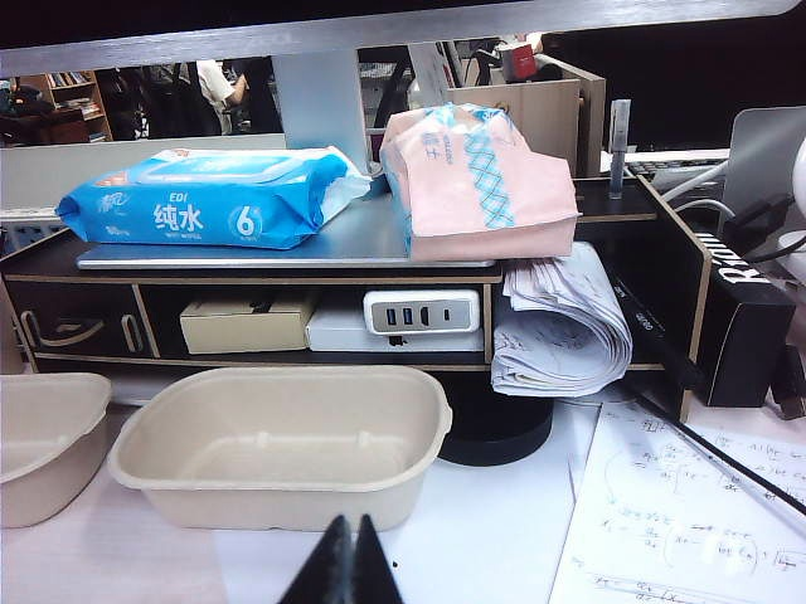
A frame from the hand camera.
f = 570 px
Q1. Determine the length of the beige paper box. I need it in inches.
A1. 7.2 in

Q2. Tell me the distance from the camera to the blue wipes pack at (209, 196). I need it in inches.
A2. 15.5 in

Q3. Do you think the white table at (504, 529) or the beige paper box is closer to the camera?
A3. The white table

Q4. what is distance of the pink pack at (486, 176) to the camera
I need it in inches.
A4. 13.8 in

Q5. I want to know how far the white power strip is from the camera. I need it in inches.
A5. 14.9 in

